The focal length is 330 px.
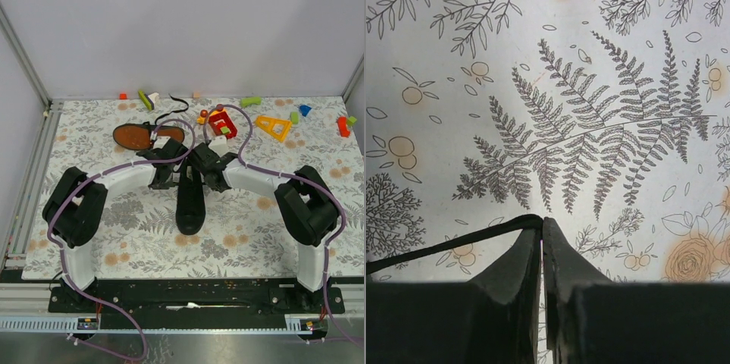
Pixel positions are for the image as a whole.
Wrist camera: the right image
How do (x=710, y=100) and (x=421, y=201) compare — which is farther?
(x=710, y=100)

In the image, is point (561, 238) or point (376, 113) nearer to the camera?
point (561, 238)

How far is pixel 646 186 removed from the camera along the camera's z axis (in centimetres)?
20.1

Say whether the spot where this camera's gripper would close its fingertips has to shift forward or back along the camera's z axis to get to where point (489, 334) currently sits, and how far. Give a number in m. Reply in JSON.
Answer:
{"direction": "back", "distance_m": 0.112}

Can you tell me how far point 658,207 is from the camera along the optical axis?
0.679ft

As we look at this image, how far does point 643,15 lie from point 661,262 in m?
0.151

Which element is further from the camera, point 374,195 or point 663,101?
point 663,101

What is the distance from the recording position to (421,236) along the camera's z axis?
6.51 inches

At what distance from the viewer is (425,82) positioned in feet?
0.495

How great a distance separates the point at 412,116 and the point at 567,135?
0.079 meters

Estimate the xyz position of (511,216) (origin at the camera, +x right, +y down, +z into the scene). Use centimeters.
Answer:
(-2.0, 1.9, 17.8)

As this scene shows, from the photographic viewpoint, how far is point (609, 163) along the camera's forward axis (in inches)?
7.45

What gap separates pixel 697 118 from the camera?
0.201 m

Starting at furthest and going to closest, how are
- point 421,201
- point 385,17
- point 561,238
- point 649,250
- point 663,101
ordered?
1. point 649,250
2. point 663,101
3. point 421,201
4. point 385,17
5. point 561,238

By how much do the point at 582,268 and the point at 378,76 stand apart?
0.123 metres

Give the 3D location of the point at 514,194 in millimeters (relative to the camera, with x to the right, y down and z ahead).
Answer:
(-18, 7, 176)

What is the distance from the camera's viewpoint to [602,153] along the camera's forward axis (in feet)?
0.613

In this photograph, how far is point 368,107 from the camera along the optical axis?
0.146 m

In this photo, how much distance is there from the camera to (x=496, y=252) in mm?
180

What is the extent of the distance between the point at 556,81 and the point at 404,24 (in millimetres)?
74

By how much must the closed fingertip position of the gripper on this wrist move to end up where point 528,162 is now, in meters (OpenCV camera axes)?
(-0.008, -0.030, 0.025)

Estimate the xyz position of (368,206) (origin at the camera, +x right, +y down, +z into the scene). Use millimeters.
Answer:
(-86, 11, 154)

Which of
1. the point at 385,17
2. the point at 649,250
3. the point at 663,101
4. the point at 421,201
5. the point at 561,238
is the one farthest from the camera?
the point at 649,250

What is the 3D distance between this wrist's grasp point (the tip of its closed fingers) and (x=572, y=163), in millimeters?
48

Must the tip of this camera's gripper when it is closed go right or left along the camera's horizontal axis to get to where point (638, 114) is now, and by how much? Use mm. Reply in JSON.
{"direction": "right", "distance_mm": 54}

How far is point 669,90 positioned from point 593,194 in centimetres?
7.4

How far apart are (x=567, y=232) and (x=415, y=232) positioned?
0.082 metres
